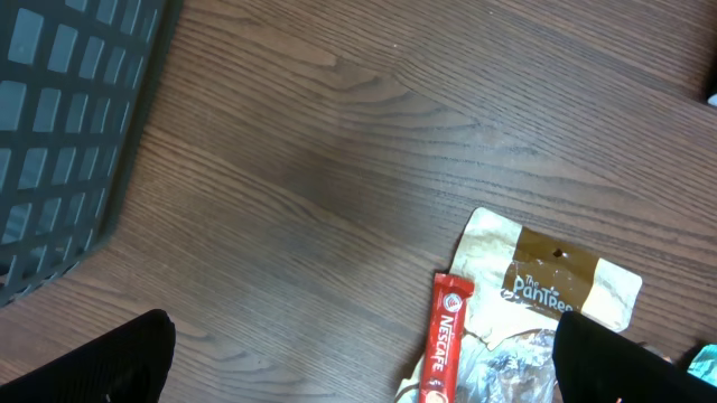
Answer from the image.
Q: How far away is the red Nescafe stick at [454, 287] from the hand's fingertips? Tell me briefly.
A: 23.1cm, roughly.
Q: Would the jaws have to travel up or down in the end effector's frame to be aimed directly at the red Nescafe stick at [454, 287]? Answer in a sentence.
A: The gripper should go down.
